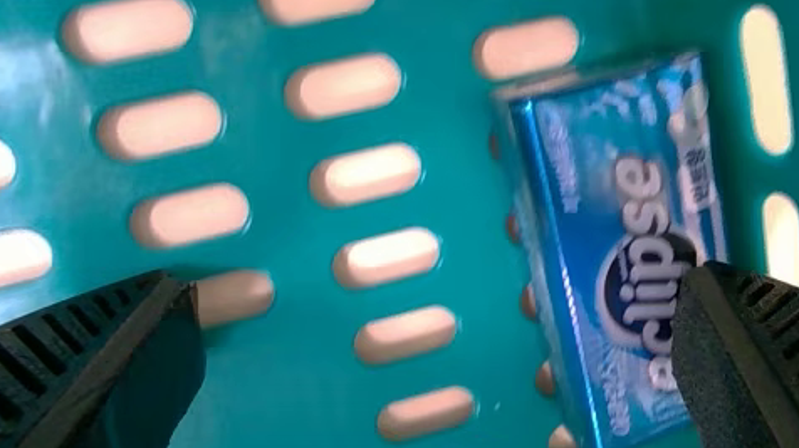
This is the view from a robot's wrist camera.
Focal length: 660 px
### gripper aperture needed for the blue box at (616,232)?
A) 3.9 cm
B) 5.5 cm
A)

